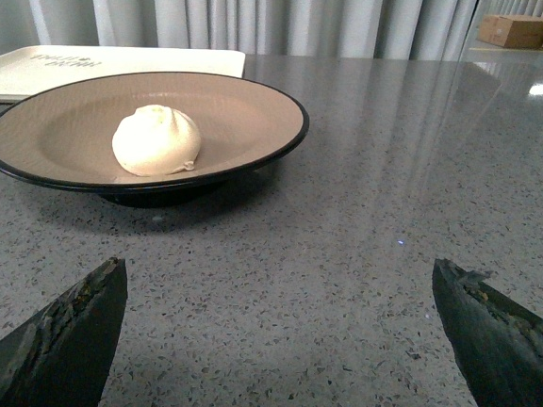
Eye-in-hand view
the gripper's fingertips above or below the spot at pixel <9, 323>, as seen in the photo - above
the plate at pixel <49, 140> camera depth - 10.3 inches
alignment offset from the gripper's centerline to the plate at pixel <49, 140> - left by 5.6 inches, then down by 1.3 inches
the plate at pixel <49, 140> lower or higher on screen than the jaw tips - higher
